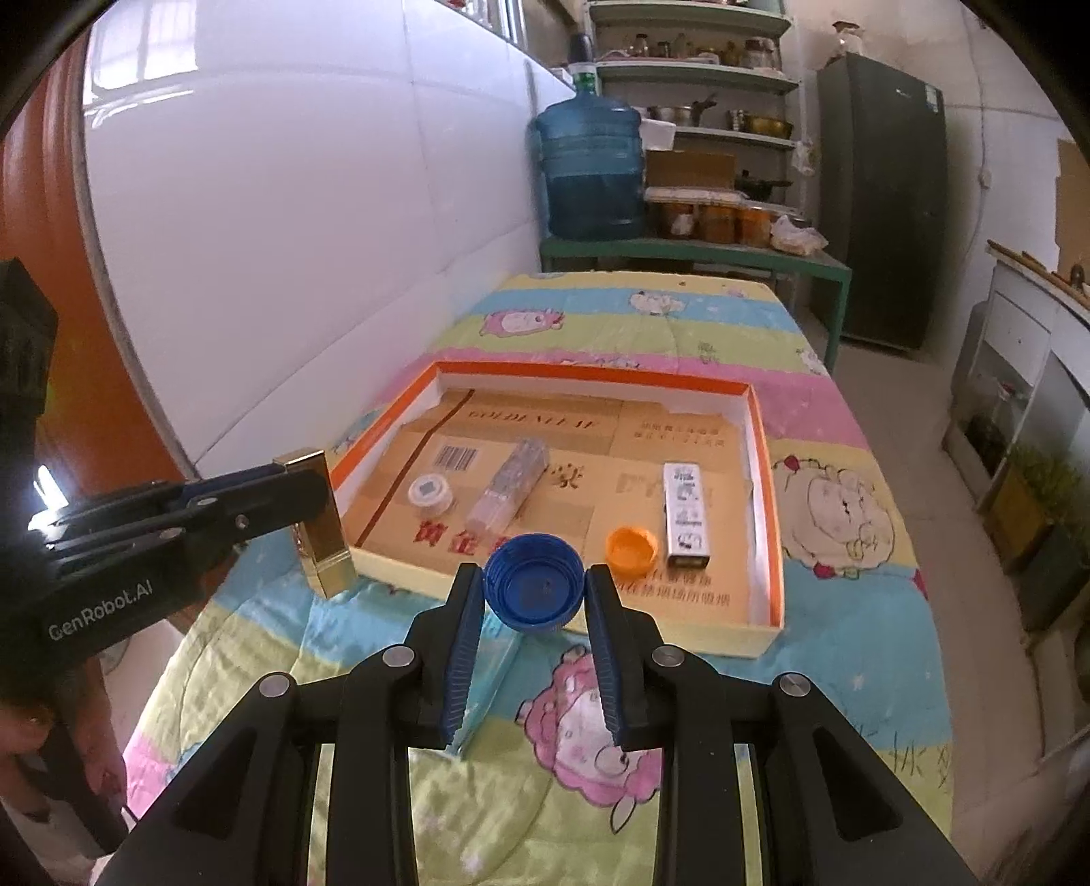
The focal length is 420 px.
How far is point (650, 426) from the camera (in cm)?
33.3
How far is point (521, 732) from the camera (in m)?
0.170
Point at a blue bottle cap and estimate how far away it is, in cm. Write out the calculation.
Position in the image: (535, 583)
Endpoints: (534, 533), (534, 632)
Apparent size = 632 - 533 = 99 px
True size ≈ 2.9 cm
Distance = focal length · true size / apparent size = 420 · 2.9 / 99 = 12.3 cm
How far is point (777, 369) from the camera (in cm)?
39.9
